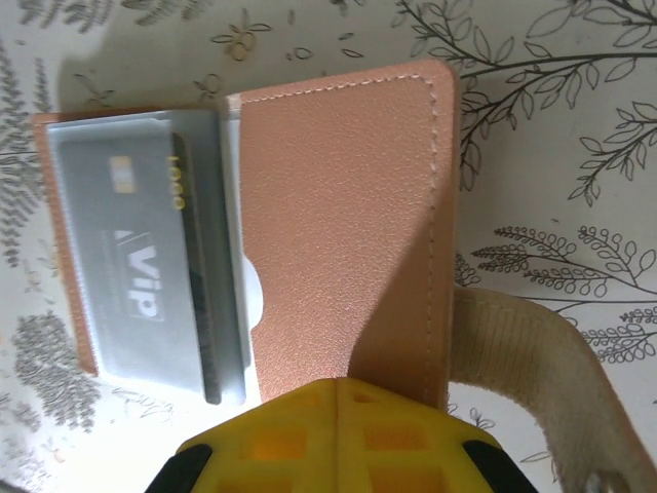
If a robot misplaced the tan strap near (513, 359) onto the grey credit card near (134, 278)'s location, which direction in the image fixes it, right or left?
right
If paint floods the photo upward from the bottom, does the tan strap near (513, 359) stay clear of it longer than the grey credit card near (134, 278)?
no
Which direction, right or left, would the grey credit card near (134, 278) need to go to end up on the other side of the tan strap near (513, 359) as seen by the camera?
right
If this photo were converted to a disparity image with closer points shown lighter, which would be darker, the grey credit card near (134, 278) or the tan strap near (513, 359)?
the grey credit card
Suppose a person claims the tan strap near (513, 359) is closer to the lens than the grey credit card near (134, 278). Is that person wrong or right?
right
